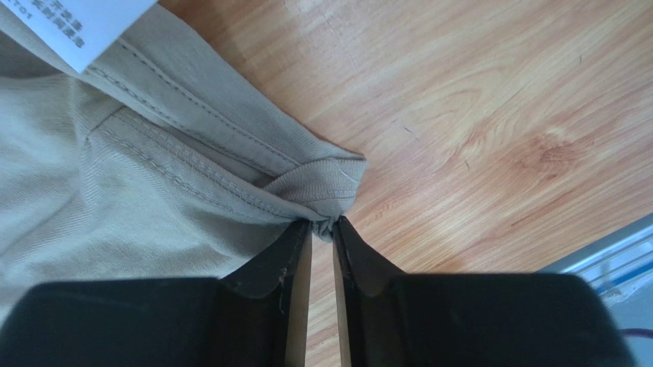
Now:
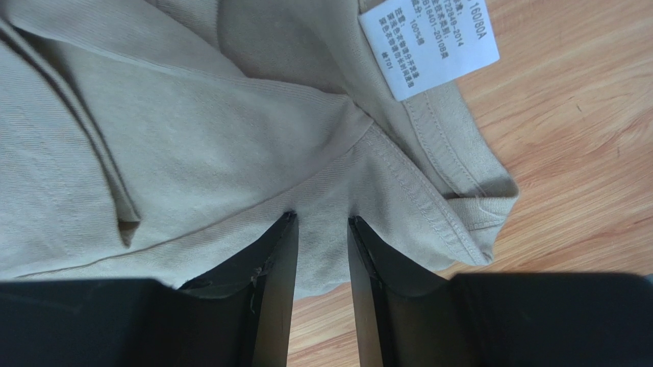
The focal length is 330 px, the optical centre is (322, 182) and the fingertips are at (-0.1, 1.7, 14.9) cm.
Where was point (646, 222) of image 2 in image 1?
[522, 223]
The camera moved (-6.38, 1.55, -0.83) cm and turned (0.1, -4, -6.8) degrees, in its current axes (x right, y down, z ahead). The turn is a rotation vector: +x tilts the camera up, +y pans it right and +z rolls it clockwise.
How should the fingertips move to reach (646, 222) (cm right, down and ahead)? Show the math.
Same point in image 1: (522, 223)
Lens distortion: small
Corrected for the turn = (522, 223) rotated by (-0.1, 4, 6.8) degrees = (548, 251)
Parallax in x = 548 - 646 = -98 px
Pixels from centre = 548 - 322 = 226 px
Depth = (focal length × move right - pixels from centre × move ahead) / parallax = (330 × (-6.38) - 226 × (-0.83)) / (-98) = (-2105.4 - (-187.58)) / (-98) = -1917.82 / (-98) = 19.6 cm
Right of the camera ≈ 19.5 cm
Down from the camera ≈ 2.4 cm
Offset = (right, down, depth) - fingertips = (19.5, 2.4, 19.6) - (-0.1, 1.7, 14.9) = (19.6, 0.7, 4.7) cm
Is that point where the fingertips would close? no
